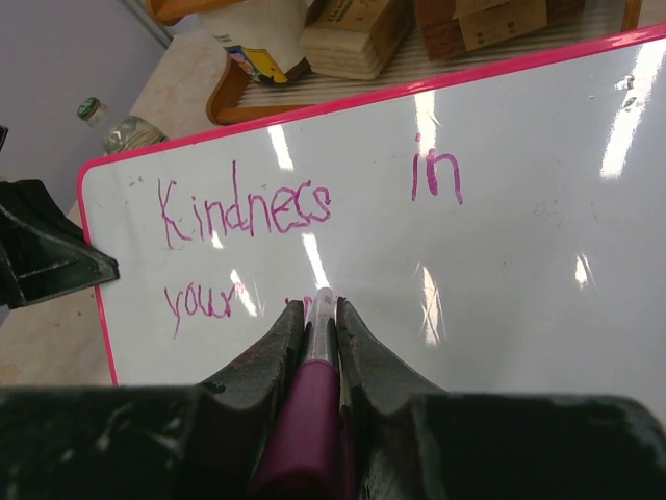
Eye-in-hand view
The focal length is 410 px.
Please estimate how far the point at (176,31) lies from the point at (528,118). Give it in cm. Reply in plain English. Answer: The point at (176,31) and the point at (528,118) are 86 centimeters apart.
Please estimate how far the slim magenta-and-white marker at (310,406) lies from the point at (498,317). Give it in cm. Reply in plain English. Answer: The slim magenta-and-white marker at (310,406) and the point at (498,317) are 15 centimeters apart.
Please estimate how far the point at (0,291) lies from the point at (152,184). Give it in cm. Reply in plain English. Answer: The point at (0,291) and the point at (152,184) are 16 centimeters apart.
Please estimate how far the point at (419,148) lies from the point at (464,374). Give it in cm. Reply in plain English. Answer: The point at (419,148) and the point at (464,374) are 12 centimeters apart.
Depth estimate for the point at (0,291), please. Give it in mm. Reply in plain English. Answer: From where the picture was taken, the point at (0,291) is about 321 millimeters away.
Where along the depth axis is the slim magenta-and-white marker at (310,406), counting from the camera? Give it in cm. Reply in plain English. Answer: The slim magenta-and-white marker at (310,406) is at a depth of 8 centimeters.
